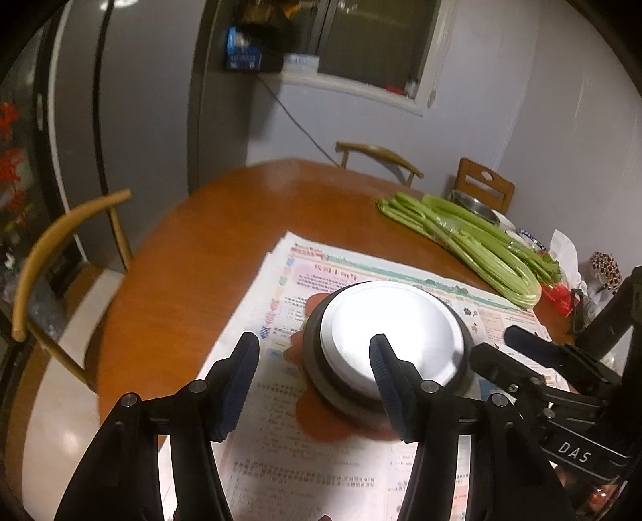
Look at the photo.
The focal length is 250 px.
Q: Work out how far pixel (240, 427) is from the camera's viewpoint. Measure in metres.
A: The depth is 0.171 metres.
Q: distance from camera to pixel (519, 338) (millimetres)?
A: 143 millimetres, roughly.
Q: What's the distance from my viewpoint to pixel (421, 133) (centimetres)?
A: Estimated at 114.3 centimetres.
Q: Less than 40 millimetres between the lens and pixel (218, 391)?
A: no
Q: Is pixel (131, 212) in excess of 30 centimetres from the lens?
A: yes
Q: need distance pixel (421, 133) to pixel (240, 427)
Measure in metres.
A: roughly 1.493 metres
